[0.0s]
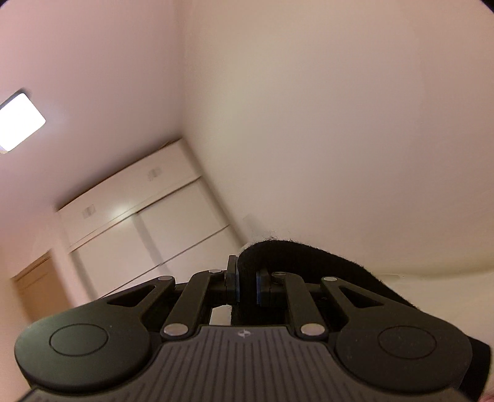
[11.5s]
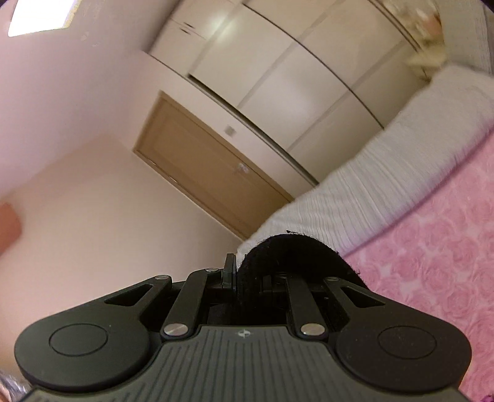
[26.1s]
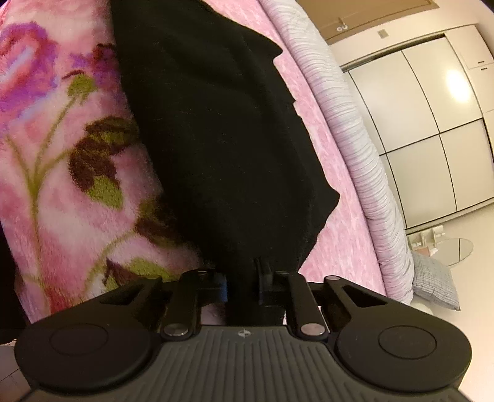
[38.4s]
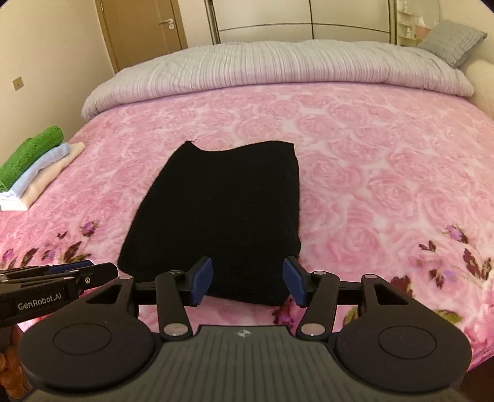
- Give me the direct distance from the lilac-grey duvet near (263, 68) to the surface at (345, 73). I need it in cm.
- Around 32.2 centimetres, point to point.
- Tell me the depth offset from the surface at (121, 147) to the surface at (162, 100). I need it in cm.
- Close to 25.9 centimetres.
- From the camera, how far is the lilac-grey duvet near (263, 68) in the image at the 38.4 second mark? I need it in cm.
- Roughly 75.7 centimetres from the viewpoint.
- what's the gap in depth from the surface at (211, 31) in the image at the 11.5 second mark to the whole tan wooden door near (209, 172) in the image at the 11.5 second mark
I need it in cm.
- About 88.7 centimetres.
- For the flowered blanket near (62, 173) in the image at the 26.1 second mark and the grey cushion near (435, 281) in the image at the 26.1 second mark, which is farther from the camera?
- The grey cushion, I'd say.
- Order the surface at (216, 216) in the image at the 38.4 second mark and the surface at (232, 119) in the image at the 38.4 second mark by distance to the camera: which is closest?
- The nearer one is the surface at (216, 216) in the image at the 38.4 second mark.
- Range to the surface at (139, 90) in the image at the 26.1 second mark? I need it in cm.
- I'd estimate 11.5 centimetres.
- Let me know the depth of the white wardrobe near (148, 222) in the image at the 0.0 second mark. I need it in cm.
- 222.1 centimetres.
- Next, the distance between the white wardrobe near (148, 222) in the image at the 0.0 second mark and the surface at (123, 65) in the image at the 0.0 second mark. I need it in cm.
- Somewhere around 151.7 centimetres.
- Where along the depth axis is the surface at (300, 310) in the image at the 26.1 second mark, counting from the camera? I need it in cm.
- Maybe 6.7 centimetres.
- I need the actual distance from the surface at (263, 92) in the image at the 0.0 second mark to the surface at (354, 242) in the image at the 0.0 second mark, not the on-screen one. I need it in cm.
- That's roughly 71.5 centimetres.
